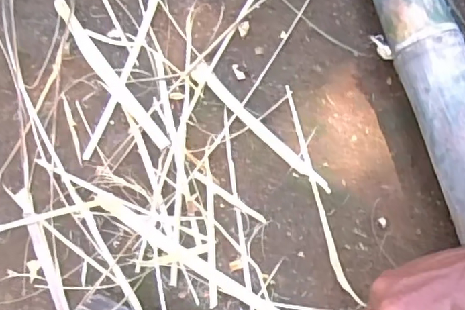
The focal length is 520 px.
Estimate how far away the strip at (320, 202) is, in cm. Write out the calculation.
Opposite edges: (285, 85), (361, 306)
True span ~ 27.6 cm
Apparent span = sqrt((361 - 285)**2 + (306 - 85)**2) = 234 px
Distance from the camera = focal length * true span / apparent span = 520 * 27.6 / 234 = 61.3 cm
